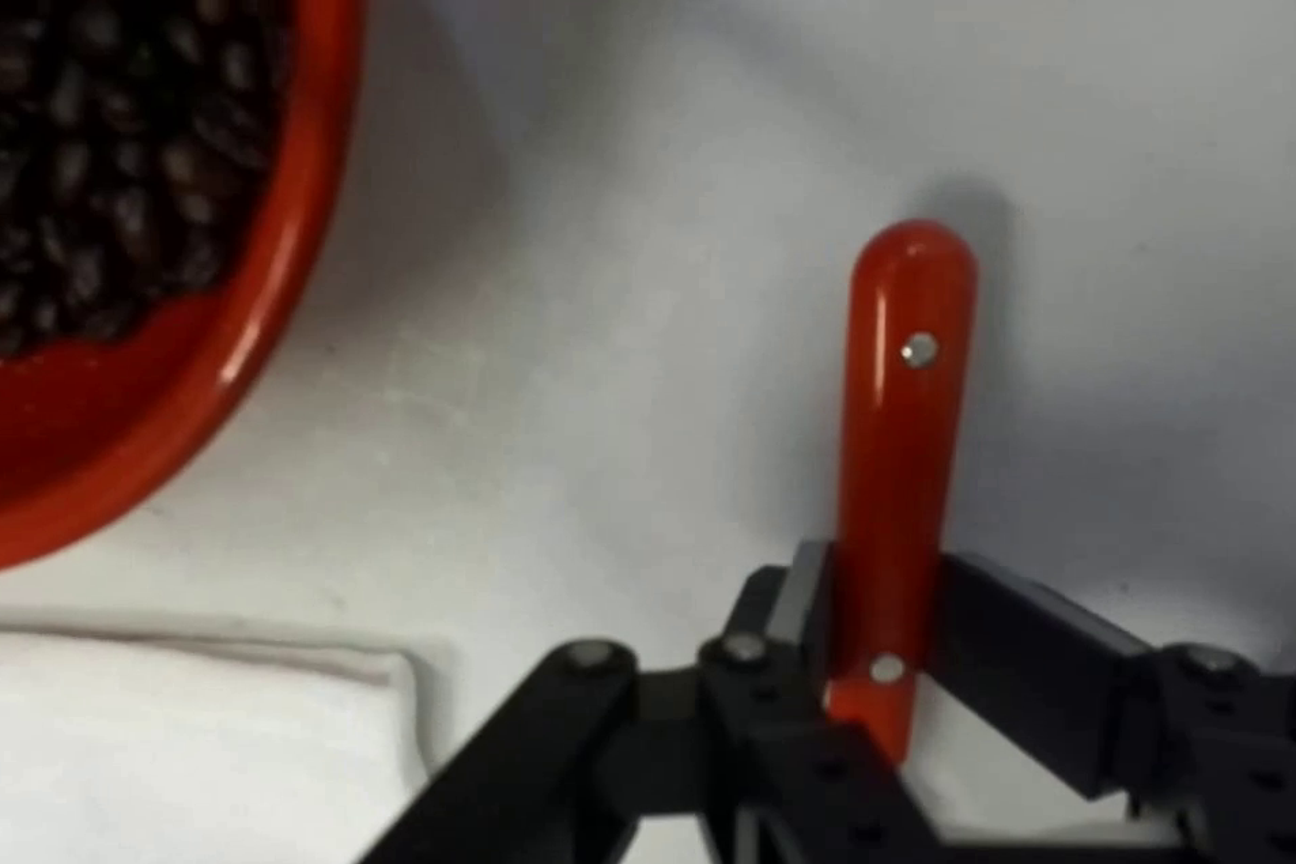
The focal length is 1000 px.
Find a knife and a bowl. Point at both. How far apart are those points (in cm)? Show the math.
Knife: pixel (896, 464), depth: about 14.8 cm
Bowl: pixel (268, 298), depth: about 11.2 cm
Difference in the image plane: about 8.0 cm
Depth difference = 14.8 - 11.2 = 3.6 cm
Total distance = sqrt(difference in the image plane^2 + depth difference^2) = sqrt(8.0^2 + 3.6^2) = 8.8 cm
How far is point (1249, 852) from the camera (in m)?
0.09
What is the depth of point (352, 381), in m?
0.17
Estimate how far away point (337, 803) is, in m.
0.20
